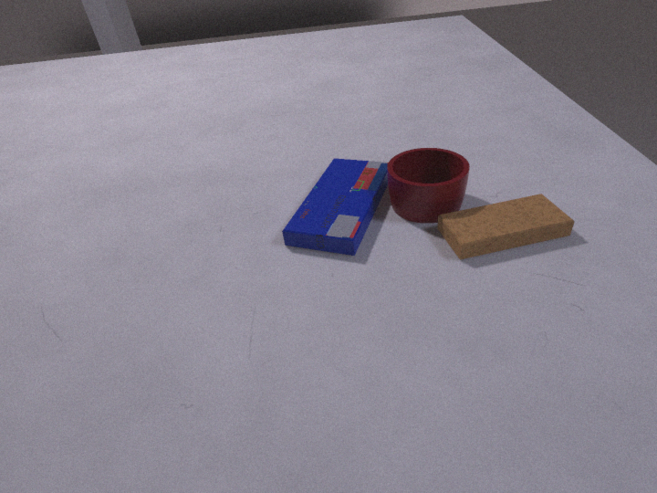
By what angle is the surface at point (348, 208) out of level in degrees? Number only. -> 0
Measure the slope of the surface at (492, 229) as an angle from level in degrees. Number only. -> 0
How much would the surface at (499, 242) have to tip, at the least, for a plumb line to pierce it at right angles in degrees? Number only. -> 89
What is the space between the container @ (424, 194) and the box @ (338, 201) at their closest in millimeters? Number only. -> 6
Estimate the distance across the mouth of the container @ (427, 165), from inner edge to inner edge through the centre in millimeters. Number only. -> 44
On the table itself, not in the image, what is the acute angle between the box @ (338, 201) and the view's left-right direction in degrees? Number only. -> 70
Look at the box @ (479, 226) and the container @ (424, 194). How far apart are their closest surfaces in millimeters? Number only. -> 5
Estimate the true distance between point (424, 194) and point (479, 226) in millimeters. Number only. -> 37
